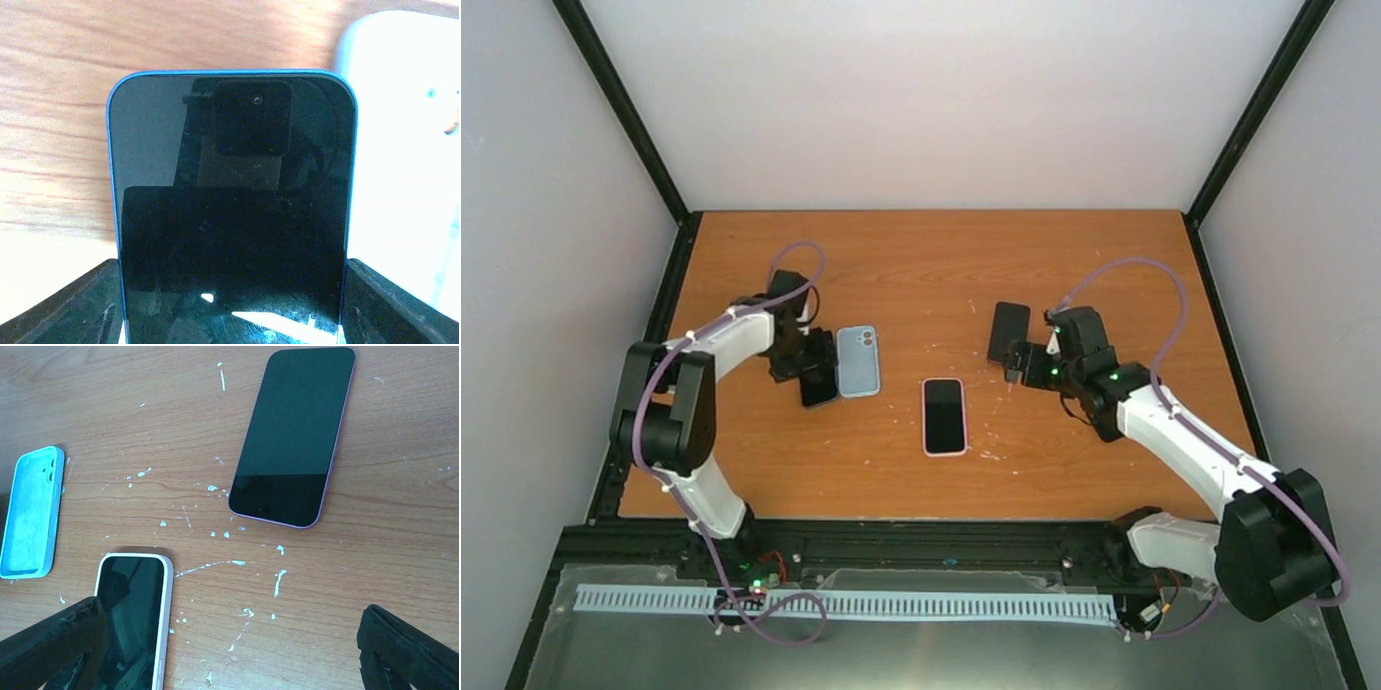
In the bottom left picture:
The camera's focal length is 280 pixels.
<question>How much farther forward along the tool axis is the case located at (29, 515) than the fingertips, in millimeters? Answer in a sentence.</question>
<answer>For the fingertips to be even with the case located at (29, 515), the arm must advance 219 mm.</answer>
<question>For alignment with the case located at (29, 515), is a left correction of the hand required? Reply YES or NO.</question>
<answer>YES.</answer>
